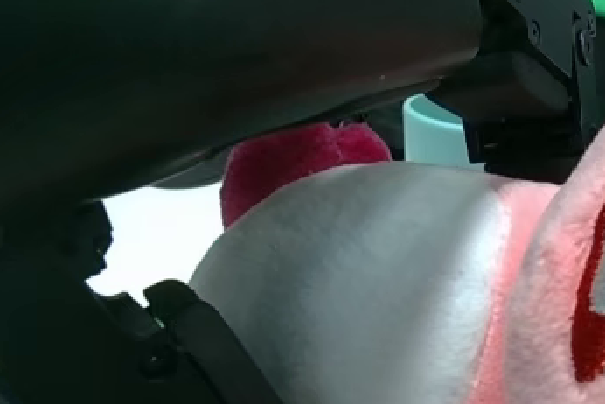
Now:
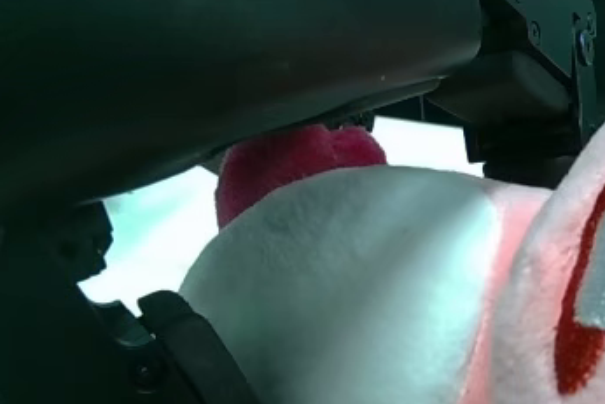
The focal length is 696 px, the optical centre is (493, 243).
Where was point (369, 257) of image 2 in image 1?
moved
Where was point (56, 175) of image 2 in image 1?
on the gripper
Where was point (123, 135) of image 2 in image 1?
on the gripper
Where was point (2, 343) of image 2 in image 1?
on the gripper
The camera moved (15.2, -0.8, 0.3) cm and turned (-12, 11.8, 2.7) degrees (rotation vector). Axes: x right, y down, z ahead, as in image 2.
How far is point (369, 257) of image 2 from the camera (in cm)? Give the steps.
In image 1: it moved, so can't triangulate
Depth by eye ≈ 9.1 cm
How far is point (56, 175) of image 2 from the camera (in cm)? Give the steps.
In image 1: it moves with the camera, so can't triangulate
Depth by eye ≈ 6.2 cm
